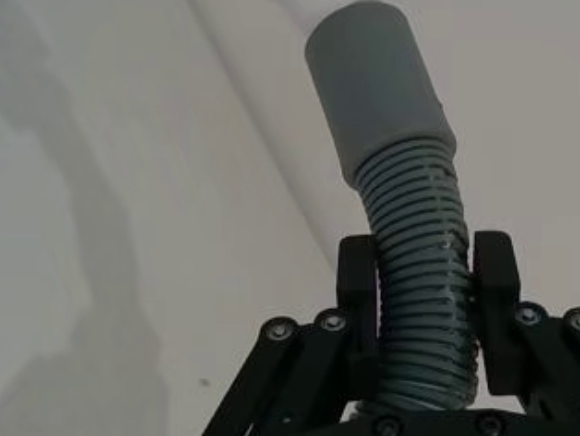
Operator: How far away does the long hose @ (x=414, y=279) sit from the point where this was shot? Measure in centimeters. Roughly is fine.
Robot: Its depth is about 16 cm.
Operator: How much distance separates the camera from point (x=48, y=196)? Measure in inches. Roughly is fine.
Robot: The depth is 13 in.
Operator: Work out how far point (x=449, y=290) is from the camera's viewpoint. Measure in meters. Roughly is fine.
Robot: 0.16 m or so.
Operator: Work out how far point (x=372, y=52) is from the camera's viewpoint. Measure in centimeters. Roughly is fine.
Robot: 18 cm.
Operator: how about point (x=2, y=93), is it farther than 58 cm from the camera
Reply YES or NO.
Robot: NO
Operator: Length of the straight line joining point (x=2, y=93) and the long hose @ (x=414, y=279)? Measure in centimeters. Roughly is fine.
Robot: That's roughly 26 cm.
